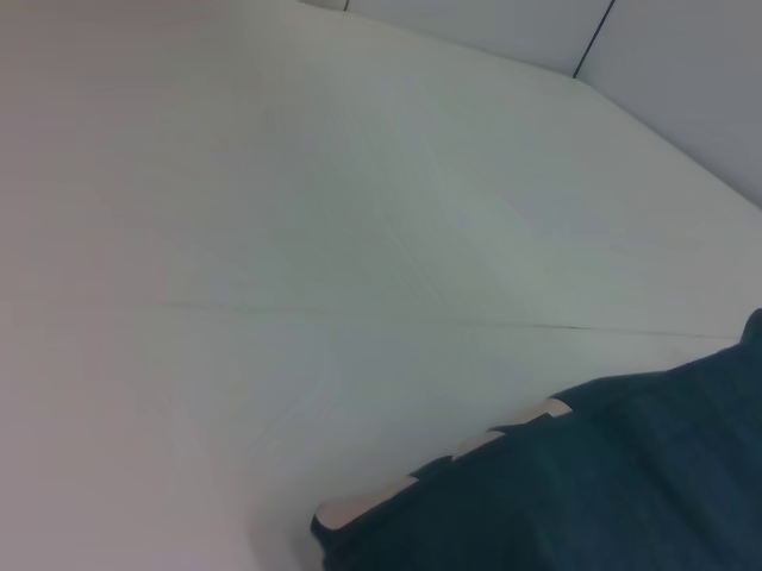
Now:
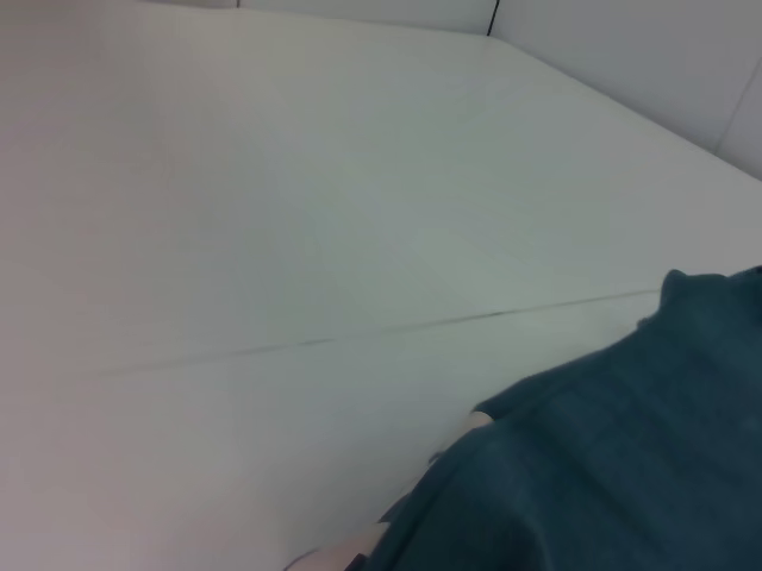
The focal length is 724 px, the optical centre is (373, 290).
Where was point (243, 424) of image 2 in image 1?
[335, 375]
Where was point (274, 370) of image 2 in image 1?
[364, 334]
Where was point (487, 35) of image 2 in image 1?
[573, 77]
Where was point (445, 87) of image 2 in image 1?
[530, 115]
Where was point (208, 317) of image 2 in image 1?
[307, 276]
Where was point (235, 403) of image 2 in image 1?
[328, 356]
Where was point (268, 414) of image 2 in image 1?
[358, 371]
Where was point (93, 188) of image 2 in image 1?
[209, 144]
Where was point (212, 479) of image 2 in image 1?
[307, 416]
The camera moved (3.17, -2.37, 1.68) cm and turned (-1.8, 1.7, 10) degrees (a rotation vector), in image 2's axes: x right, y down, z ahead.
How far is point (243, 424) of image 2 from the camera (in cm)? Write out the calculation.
In image 1: (335, 375)
Lens distortion: small
Corrected for the turn = (335, 375) rotated by (1.8, -1.7, -10) degrees = (327, 359)
Shift in x = 327 − 243 = 84 px
Pixels from centre = 327 − 373 = -46 px
Depth = (focal length × move right − pixels from centre × move ahead) ÷ shift = (724 × 3.17 − (-46) × 1.68) ÷ 84 = (2295.08 − (-77.28)) ÷ 84 = 2372.36 ÷ 84 = 28.2 cm
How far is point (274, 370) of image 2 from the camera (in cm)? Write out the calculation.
In image 1: (364, 334)
Lens distortion: small
Corrected for the turn = (364, 334) rotated by (1.8, -1.7, -10) degrees = (348, 314)
Shift in x = 348 − 274 = 74 px
Pixels from centre = 348 − 373 = -25 px
Depth = (focal length × move right − pixels from centre × move ahead) ÷ shift = (724 × 3.17 − (-25) × 1.68) ÷ 74 = (2295.08 − (-42)) ÷ 74 = 2337.08 ÷ 74 = 31.6 cm
